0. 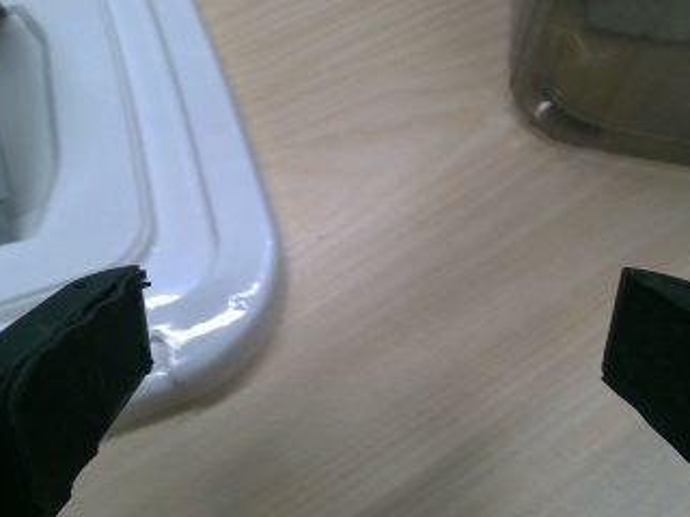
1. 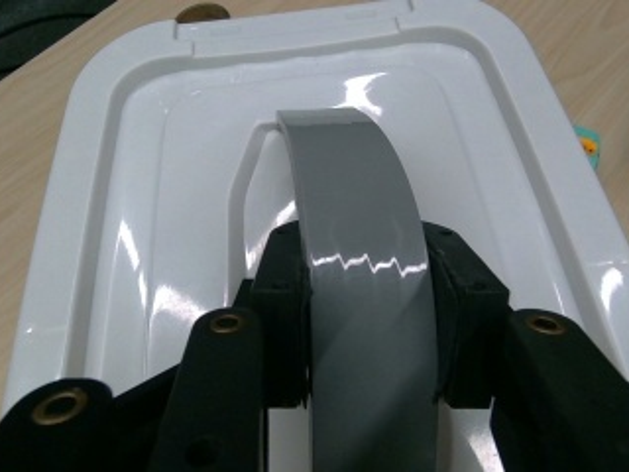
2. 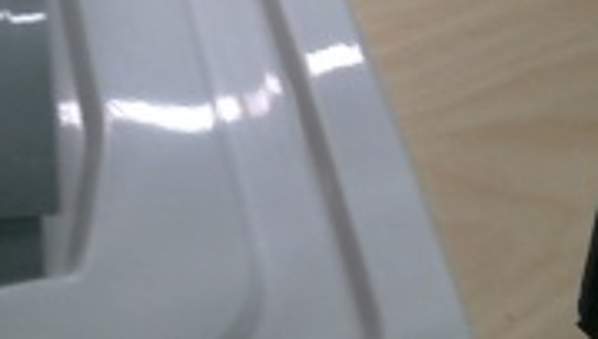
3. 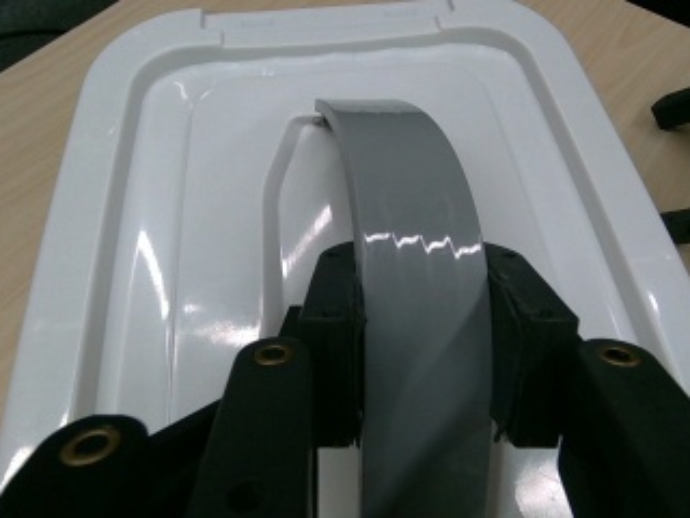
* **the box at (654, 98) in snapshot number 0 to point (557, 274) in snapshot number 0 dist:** 8.7 cm.
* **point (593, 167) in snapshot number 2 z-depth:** 17.7 cm.
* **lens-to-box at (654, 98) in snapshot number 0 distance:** 17.8 cm.
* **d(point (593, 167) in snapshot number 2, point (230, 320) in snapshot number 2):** 9.1 cm.
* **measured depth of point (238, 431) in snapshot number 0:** 12.3 cm.
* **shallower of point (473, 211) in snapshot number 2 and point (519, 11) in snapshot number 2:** Point (473, 211) in snapshot number 2.
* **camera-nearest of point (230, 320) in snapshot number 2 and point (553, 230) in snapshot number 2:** Point (230, 320) in snapshot number 2.
